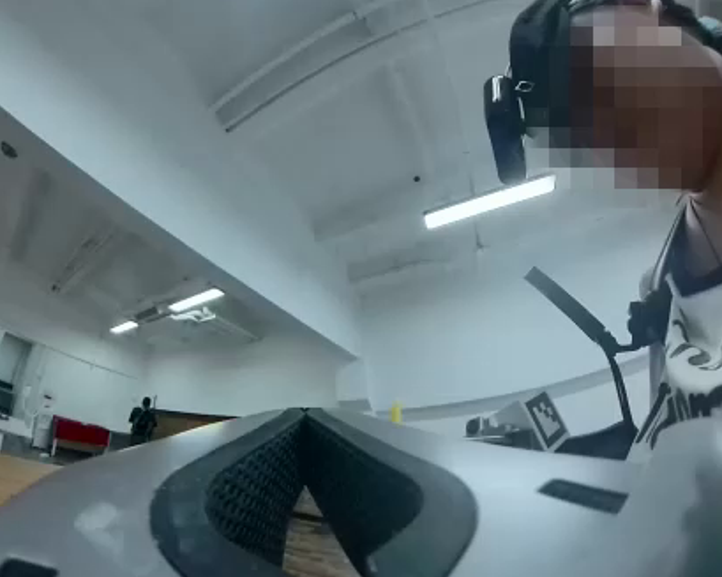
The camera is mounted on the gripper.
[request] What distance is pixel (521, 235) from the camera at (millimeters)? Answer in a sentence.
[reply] From the viewpoint of this photo, pixel (521, 235) is 3307 mm away.
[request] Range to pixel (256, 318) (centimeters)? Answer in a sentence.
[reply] From the lens, pixel (256, 318) is about 471.5 cm away.
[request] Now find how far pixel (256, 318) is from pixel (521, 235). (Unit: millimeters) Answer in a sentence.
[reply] The 3D distance between pixel (521, 235) and pixel (256, 318) comes to 4433 mm.
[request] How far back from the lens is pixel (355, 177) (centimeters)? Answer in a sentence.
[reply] In camera coordinates, pixel (355, 177) has a depth of 265.2 cm.
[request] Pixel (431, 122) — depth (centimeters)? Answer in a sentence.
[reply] Relative to the camera, pixel (431, 122) sits at a depth of 224.5 cm.
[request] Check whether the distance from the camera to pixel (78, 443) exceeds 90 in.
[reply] Yep
